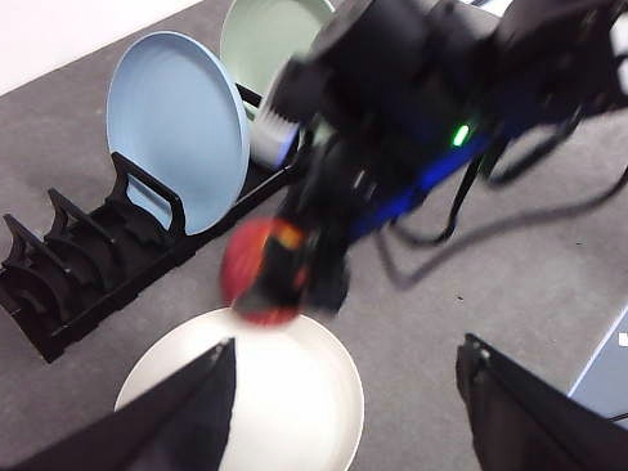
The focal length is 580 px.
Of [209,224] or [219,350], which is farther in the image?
[209,224]

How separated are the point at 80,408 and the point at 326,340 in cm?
21.7

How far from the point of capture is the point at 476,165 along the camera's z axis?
37.3 centimetres

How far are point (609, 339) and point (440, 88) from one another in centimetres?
37.2

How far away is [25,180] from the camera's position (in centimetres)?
70.9

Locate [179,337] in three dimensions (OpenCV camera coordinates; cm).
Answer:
(-12.0, 9.2, 53.2)

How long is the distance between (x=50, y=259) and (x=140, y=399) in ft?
1.548

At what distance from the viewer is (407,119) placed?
0.316 m

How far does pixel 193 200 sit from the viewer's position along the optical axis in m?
0.613

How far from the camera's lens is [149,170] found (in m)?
0.643

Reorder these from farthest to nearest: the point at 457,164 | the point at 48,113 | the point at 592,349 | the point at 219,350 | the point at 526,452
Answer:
the point at 48,113, the point at 592,349, the point at 457,164, the point at 219,350, the point at 526,452

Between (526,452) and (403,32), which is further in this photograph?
(403,32)

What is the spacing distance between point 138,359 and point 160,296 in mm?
71

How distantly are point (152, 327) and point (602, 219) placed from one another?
19.75 inches

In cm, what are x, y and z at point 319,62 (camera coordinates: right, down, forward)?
(0.3, -9.0, 30.5)

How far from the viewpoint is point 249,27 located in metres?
0.695

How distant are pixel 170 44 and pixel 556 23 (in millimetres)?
413

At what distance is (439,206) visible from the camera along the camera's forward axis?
0.669m

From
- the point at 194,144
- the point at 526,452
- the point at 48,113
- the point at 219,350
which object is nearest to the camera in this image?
the point at 526,452

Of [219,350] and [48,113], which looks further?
[48,113]

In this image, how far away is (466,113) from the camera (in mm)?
320

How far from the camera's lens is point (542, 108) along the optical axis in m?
0.318

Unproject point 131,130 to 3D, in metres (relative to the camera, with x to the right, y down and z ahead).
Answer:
(-0.194, -0.112, 0.642)
